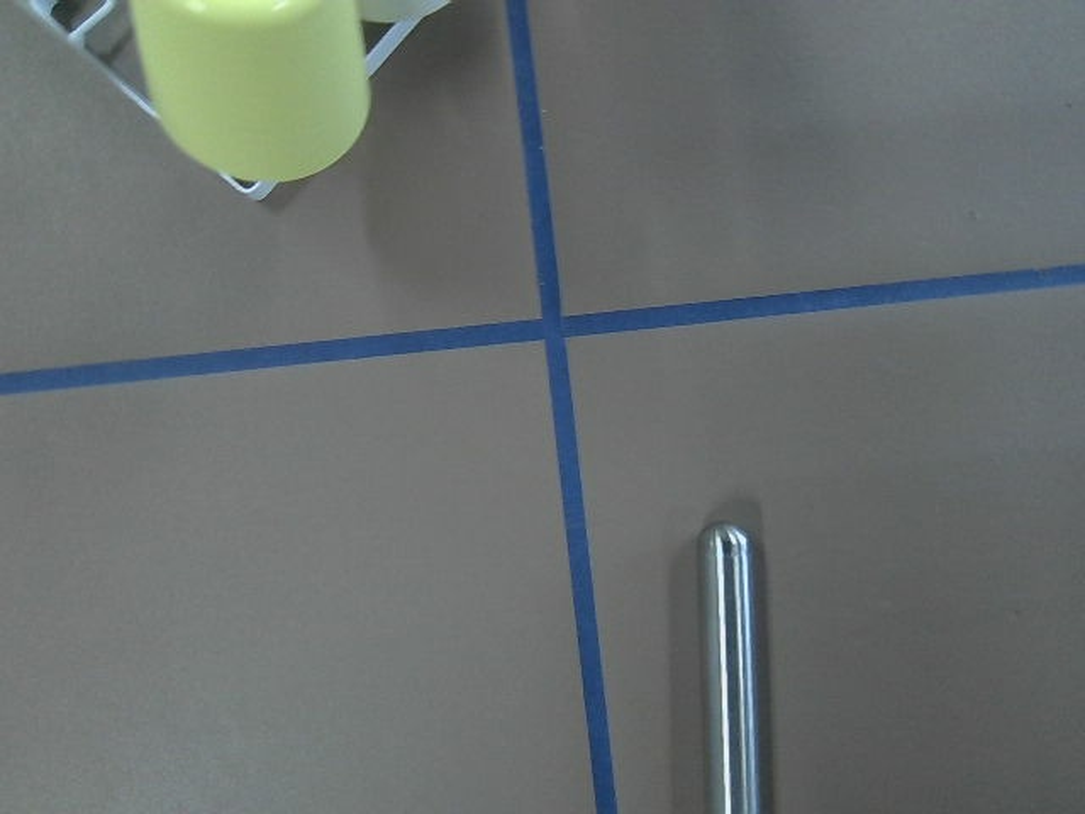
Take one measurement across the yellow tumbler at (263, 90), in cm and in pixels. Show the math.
Actual size ≈ 6.9 cm
Opposite edges: (150, 90), (368, 90)
Size in pixels = 368 - 150 = 218 px
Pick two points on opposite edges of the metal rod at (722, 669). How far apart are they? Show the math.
Actual size ≈ 2.3 cm
Opposite edges: (704, 670), (754, 668)
Size in pixels = sqrt((754 - 704)^2 + (670 - 668)^2) = 50 px
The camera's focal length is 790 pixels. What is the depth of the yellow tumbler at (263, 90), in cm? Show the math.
Depth = focal length * actual size / size in pixels = 790 * 6.9 / 218 = 25.0 cm
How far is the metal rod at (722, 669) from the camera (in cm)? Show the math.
Depth = focal length * actual size / size in pixels = 790 * 2.3 / 50 = 36.3 cm
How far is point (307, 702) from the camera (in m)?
0.362
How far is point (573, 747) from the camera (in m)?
0.367
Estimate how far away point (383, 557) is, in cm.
36.3
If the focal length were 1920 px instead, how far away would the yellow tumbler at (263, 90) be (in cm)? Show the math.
Depth = focal length * actual size / size in pixels = 1920 * 6.9 / 218 = 60.8 cm
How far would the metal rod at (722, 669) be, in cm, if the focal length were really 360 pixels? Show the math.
Depth = focal length * actual size / size in pixels = 360 * 2.3 / 50 = 16.6 cm
